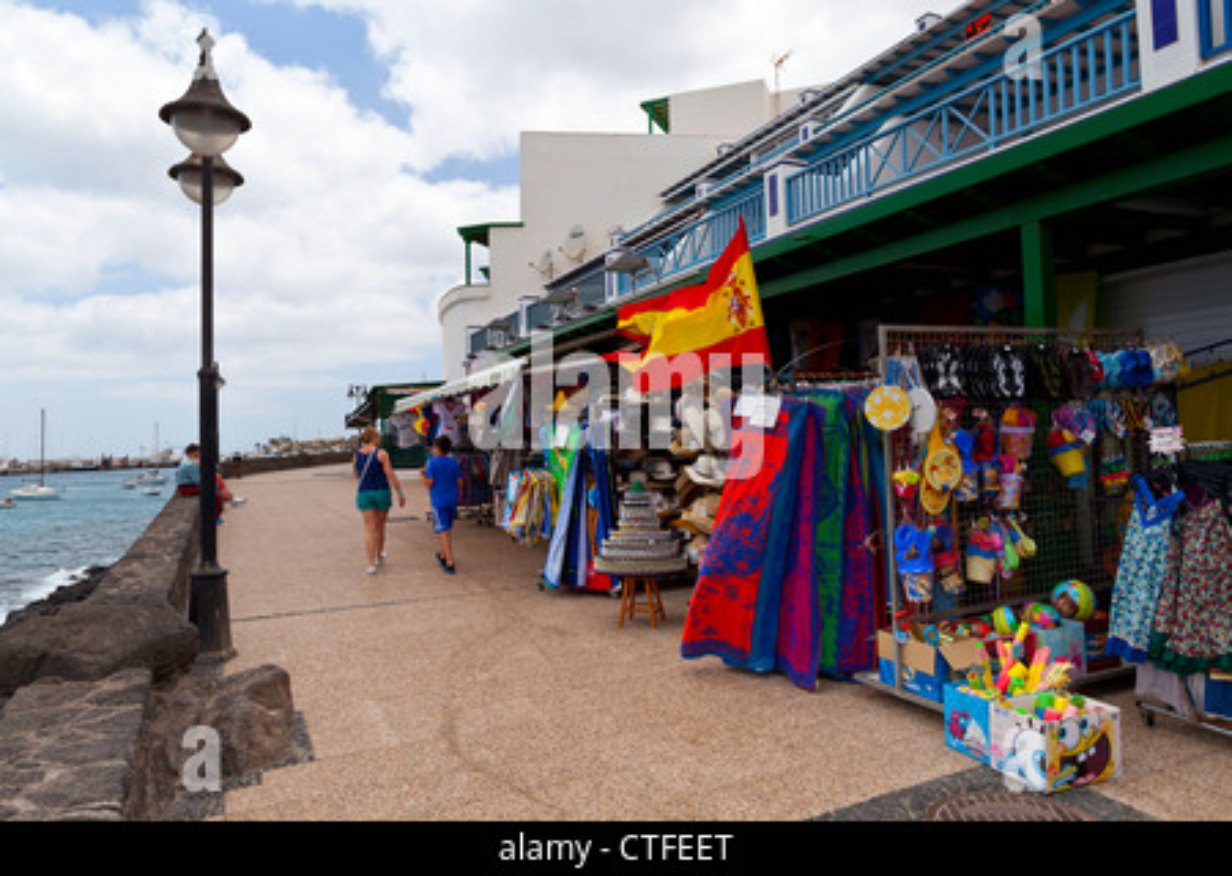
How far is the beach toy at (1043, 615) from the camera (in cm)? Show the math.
Edge pixels: (1021, 616), (1060, 616)
Real span ≈ 23.0 cm
Span in the image = 1060 - 1021 = 39 px
Focal length ≈ 760 px
Distance = focal length × real span / span in the image = 760 × 23.0 / 39 = 448.2 cm
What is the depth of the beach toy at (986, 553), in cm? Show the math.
Edge pixels: (986, 528), (986, 585)
Real span ≈ 34.8 cm
Span in the image = 585 - 528 = 57 px
Distance = focal length × real span / span in the image = 760 × 34.8 / 57 = 464.0 cm
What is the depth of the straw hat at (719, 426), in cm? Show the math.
Edge pixels: (716, 408), (718, 450)
Real span ≈ 39.2 cm
Span in the image = √((718 - 716)² + (450 - 408)²) = 42 px
Distance = focal length × real span / span in the image = 760 × 39.2 / 42 = 709.3 cm
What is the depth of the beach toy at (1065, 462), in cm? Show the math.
Edge pixels: (1063, 428), (1075, 489)
Real span ≈ 41.4 cm
Span in the image = √((1075 - 1063)² + (489 - 428)²) = 62 px
Distance = focal length × real span / span in the image = 760 × 41.4 / 62 = 507.5 cm
